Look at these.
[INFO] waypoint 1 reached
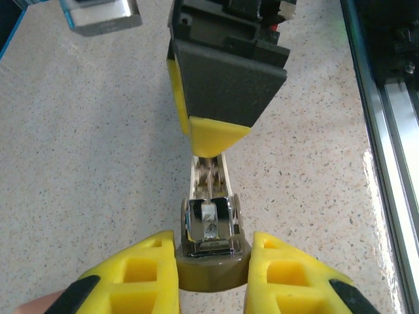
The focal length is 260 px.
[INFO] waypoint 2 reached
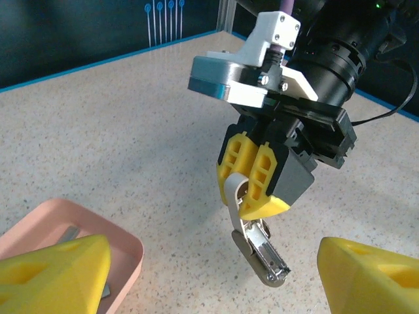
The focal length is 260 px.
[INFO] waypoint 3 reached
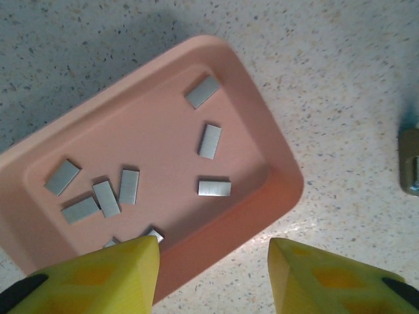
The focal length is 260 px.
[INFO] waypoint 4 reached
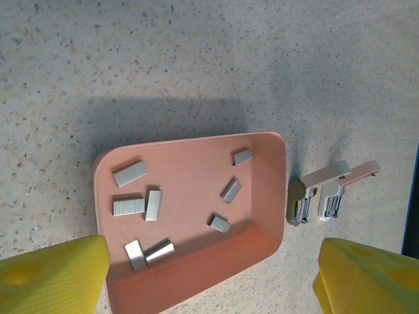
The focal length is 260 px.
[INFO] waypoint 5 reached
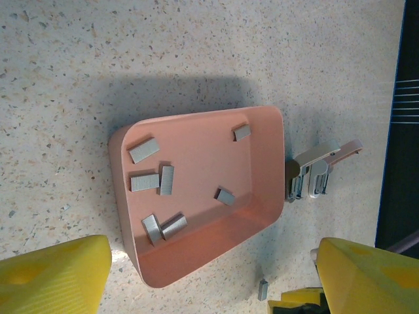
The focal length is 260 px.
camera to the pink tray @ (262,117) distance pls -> 28.6 cm
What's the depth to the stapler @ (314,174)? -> 41.1 cm
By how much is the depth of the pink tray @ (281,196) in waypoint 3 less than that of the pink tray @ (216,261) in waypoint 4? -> 6.0 cm
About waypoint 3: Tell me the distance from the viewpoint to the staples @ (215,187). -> 20.2 cm
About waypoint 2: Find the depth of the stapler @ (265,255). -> 23.4 cm
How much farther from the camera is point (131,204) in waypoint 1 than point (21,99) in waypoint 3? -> 15.2 cm
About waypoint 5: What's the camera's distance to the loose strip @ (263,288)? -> 35.5 cm
